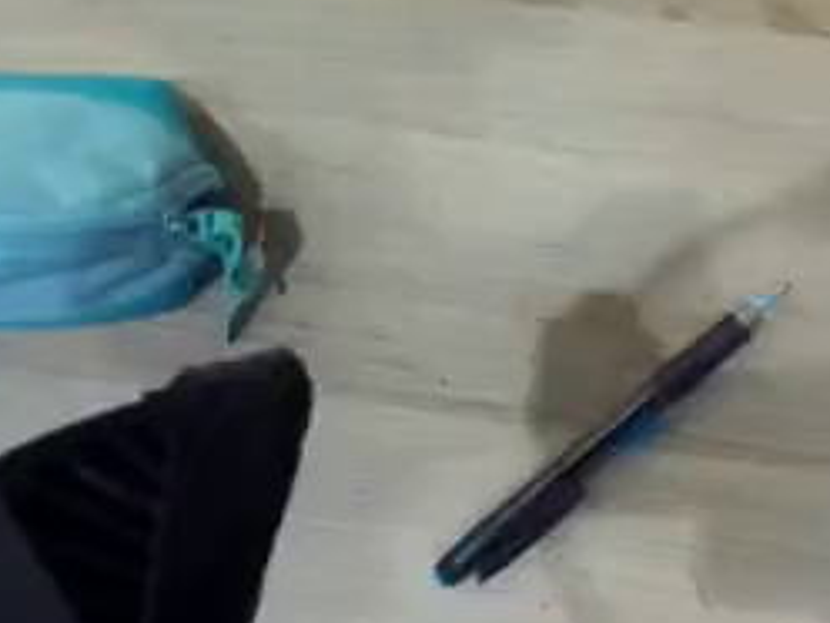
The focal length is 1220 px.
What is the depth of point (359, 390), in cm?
40.7
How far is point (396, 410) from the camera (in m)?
0.406
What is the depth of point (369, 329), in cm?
40.7
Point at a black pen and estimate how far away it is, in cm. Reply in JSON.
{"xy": [607, 440], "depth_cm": 39.1}
